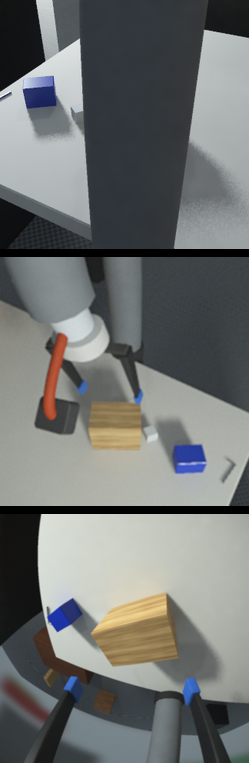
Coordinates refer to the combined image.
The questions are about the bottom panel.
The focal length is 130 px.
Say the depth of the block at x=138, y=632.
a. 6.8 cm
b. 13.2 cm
b
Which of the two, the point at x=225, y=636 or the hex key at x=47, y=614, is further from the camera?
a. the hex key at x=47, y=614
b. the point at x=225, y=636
a
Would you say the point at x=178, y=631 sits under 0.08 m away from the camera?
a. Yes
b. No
b
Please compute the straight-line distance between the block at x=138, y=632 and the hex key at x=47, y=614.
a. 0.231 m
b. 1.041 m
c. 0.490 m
a
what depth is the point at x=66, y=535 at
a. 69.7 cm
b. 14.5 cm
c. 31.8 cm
b
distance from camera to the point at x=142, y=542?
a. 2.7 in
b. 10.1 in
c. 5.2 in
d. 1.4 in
c
